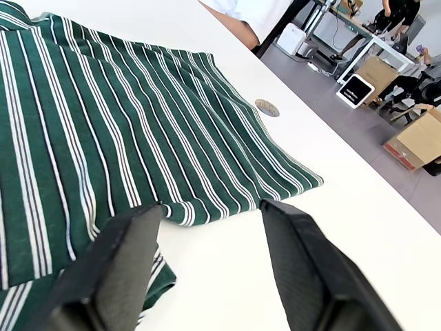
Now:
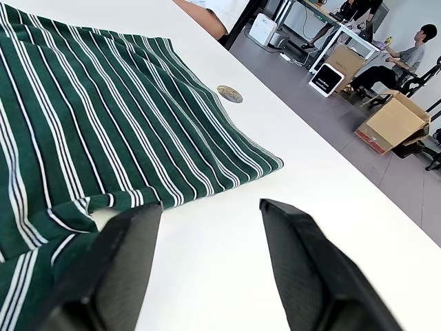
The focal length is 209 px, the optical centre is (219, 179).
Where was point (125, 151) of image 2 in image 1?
[175, 163]
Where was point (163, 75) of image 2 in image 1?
[207, 89]
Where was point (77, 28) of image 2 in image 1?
[131, 43]
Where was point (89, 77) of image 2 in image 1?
[142, 91]
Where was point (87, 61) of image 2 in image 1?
[140, 75]
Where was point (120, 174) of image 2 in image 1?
[171, 185]
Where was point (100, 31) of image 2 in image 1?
[151, 46]
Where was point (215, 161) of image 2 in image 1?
[255, 175]
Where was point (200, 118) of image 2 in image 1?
[240, 132]
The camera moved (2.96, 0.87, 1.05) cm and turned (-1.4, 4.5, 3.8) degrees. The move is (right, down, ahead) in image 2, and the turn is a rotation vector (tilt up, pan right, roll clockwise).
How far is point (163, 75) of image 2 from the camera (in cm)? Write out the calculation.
Match in image 1: (207, 89)
Lens distortion: small
With the camera's turn undone = (207, 89) rotated by (1.4, -4.5, -3.8) degrees = (184, 84)
Parallax in x = 184 - 163 = 21 px
Pixels from centre = 184 - 219 = -35 px
Depth = (focal length * move right - pixels from centre * move ahead) / parallax = (209 * 2.96 - (-35) * 1.05) / 21 = (618.64 - (-36.75)) / 21 = 655.39 / 21 = 31.2 cm
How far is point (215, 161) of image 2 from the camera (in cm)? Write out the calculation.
Match in image 1: (255, 175)
Lens distortion: small
With the camera's turn undone = (255, 175) rotated by (1.4, -4.5, -3.8) degrees = (238, 168)
Parallax in x = 238 - 215 = 23 px
Pixels from centre = 238 - 219 = 19 px
Depth = (focal length * move right - pixels from centre * move ahead) / parallax = (209 * 2.96 - 19 * 1.05) / 23 = (618.64 - 19.95) / 23 = 598.69 / 23 = 26.0 cm
